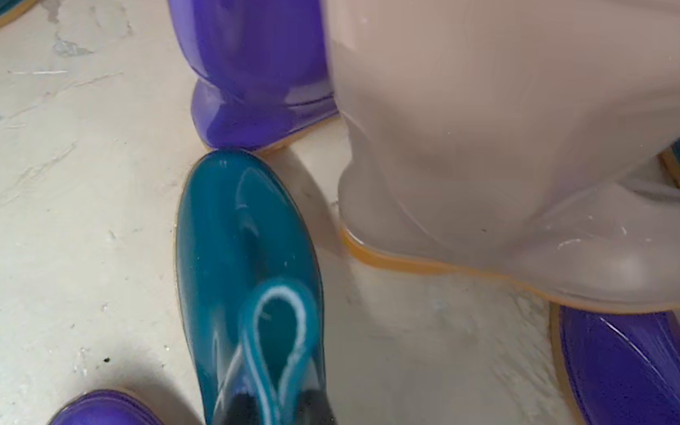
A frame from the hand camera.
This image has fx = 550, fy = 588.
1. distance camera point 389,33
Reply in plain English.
Point 389,33 sits 0.181 meters from the camera.
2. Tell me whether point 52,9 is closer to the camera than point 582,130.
No
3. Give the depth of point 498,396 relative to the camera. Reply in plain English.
The range from the camera to point 498,396 is 0.412 meters.
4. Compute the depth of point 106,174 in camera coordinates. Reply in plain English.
The camera is separated from point 106,174 by 0.366 meters.
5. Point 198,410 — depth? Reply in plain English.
Point 198,410 has a depth from the camera of 0.360 meters.
